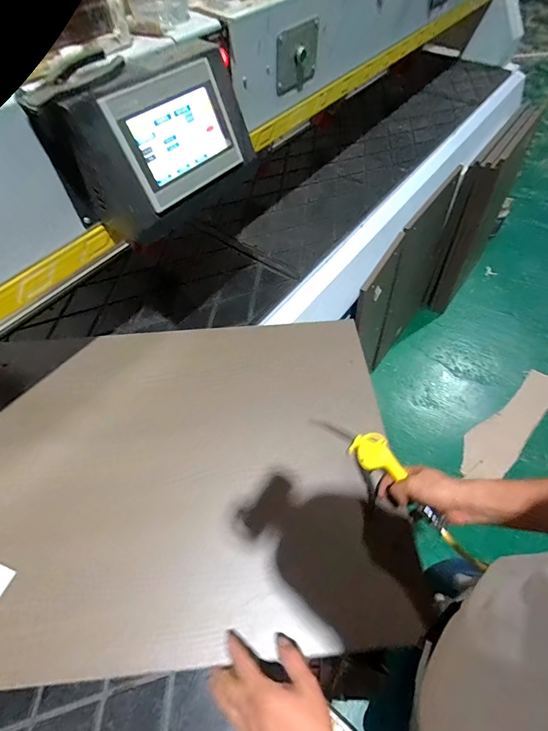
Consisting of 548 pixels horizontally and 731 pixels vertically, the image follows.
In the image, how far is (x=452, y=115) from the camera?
5.209ft

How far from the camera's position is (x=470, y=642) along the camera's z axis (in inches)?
12.82

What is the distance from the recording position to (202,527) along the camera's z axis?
58.5cm

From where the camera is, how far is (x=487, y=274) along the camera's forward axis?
7.141ft

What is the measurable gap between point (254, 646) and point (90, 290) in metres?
0.810

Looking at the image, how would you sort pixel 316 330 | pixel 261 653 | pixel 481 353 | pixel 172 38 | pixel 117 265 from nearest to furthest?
pixel 261 653
pixel 172 38
pixel 316 330
pixel 117 265
pixel 481 353

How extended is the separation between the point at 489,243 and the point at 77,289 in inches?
92.22

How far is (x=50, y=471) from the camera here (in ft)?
2.089

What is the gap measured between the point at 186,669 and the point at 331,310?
1.312m

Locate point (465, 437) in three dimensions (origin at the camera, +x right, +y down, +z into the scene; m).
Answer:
(0.848, 0.321, 1.594)

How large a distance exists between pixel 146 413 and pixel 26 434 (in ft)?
0.737

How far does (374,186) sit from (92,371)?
0.974 metres

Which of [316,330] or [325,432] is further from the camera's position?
[316,330]

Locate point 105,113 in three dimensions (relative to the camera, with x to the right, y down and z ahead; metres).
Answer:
(-0.220, -0.329, 0.471)

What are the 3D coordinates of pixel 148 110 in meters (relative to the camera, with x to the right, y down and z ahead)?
(-0.177, -0.360, 0.508)

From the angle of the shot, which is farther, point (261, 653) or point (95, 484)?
point (95, 484)

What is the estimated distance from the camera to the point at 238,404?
2.267 feet

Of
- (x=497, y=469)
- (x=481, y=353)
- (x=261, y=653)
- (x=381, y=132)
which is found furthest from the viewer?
(x=481, y=353)

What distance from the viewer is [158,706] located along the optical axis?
0.474 metres

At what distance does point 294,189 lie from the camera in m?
1.115

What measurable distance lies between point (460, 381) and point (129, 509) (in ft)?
5.581

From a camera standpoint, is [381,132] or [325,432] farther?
[381,132]

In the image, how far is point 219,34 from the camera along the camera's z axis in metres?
0.605
